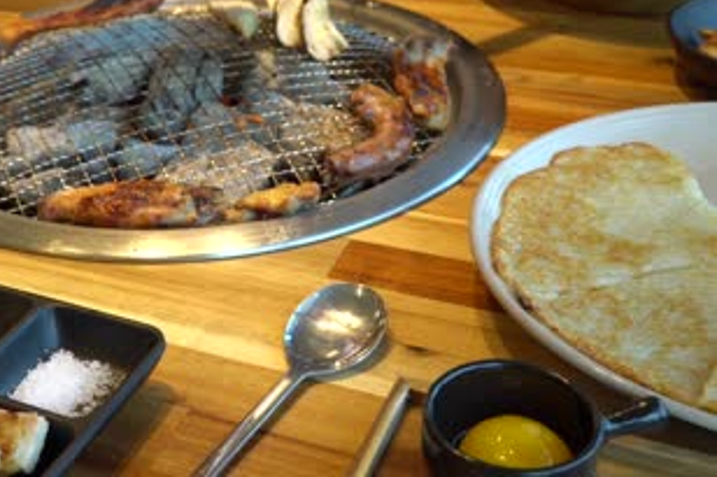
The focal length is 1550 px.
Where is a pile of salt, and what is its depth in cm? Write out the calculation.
Position in the image: (66, 385)
Opposite edges: (10, 394), (122, 378)
Apparent size = √((122 − 10)² + (394 − 378)²) = 113 px
Physical size ≈ 4.9 cm
Depth = focal length × physical size / apparent size = 1550 × 4.9 / 113 = 67.2 cm
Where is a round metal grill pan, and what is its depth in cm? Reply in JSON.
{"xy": [110, 87], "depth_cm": 92.3}
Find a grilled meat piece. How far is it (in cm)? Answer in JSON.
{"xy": [77, 17], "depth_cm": 93.3}
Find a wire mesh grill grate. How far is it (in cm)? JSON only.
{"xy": [110, 91], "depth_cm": 91.9}
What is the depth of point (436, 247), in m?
0.743
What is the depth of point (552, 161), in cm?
74.7
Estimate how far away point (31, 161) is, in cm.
84.3
